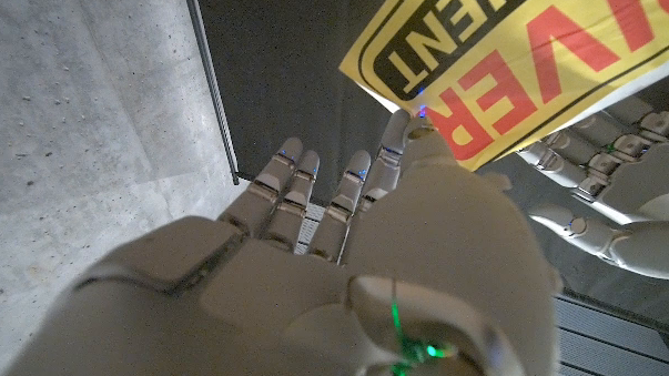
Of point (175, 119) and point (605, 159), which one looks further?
point (175, 119)

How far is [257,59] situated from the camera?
2.126 feet

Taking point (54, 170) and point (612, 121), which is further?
point (54, 170)

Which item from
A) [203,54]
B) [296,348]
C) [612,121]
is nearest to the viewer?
[296,348]

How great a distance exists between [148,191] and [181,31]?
1.374ft

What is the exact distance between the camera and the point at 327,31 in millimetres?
556

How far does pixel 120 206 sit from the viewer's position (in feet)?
2.089

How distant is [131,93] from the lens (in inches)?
23.53

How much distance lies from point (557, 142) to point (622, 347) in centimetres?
209.1

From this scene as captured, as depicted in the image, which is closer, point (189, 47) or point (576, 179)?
point (576, 179)

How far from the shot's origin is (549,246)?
0.680 m

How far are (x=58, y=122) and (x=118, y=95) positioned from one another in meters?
0.127

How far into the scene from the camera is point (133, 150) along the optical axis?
0.637 meters

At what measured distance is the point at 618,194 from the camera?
21.3 cm

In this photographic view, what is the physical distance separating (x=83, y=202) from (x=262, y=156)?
0.452m

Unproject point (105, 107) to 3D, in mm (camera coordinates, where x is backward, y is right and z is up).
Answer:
(-548, -497, 161)

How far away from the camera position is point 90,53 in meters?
0.499

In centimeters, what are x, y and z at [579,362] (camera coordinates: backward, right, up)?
(-146.4, 150.4, -99.0)

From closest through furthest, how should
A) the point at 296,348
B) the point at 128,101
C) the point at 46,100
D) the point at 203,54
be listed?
1. the point at 296,348
2. the point at 46,100
3. the point at 128,101
4. the point at 203,54

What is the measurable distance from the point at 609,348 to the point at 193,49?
244.4 cm

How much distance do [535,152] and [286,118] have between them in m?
0.611

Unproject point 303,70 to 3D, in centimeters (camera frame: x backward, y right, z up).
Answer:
(-62.6, -7.7, 26.9)

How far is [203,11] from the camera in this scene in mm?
621
